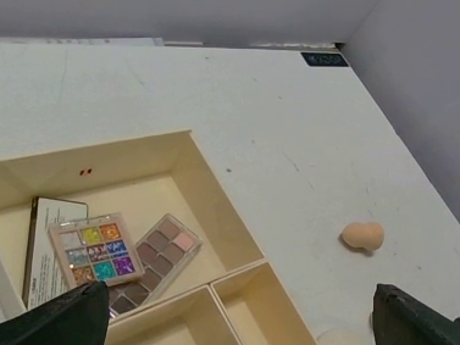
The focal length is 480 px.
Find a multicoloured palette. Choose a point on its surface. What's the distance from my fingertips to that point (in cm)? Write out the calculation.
Where the fingertips would meet: pixel (238, 292), depth ~ 14.9 cm
Multicoloured palette: pixel (92, 246), depth ~ 45.0 cm
Forward = object depth - fingertip depth = 45.0 - 14.9 = 30.1 cm
Right of the fingertips ~ -14.9 cm
Down from the fingertips ~ -0.9 cm
Straight-line distance = sqrt(forward**2 + right**2 + down**2) = sqrt(30.1**2 + (-14.9)**2 + (-0.9)**2) = 33.6 cm
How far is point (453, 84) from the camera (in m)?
0.811
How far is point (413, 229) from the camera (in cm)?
73.4
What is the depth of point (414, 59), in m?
0.852
